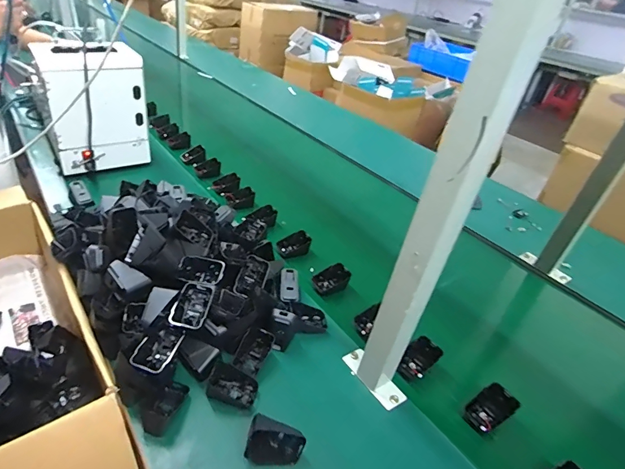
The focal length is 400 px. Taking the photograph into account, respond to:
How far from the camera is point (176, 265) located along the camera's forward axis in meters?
0.599

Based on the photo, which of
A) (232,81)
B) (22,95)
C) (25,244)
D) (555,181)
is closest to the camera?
(25,244)

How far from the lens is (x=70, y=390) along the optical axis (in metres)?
0.603

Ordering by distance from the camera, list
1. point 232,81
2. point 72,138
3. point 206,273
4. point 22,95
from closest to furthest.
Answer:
point 206,273 → point 72,138 → point 22,95 → point 232,81

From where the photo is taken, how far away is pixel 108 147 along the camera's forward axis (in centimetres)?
96.7

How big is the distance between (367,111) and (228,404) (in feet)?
7.288

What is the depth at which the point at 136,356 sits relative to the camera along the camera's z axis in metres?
0.488

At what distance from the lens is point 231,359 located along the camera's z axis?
575 millimetres

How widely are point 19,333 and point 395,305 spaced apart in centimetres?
67.3

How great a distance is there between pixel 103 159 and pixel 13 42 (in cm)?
83.8

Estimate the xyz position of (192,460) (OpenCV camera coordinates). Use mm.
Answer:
(-144, 270, 461)

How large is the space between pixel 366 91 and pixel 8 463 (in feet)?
8.041

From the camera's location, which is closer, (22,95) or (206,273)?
(206,273)

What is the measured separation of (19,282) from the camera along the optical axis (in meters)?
0.770

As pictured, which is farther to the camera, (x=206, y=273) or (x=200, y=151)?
(x=200, y=151)

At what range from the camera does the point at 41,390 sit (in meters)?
0.563

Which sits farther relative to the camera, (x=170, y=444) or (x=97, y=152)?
(x=97, y=152)

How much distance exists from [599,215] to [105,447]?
1.700m

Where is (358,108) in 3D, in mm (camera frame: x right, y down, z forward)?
(276, -788, 2511)

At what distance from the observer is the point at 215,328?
54.8 centimetres

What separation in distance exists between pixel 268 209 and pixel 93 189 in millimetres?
446

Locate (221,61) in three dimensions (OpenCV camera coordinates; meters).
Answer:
(-0.546, -1.022, 2.292)

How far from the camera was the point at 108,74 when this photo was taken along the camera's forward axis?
0.877 meters
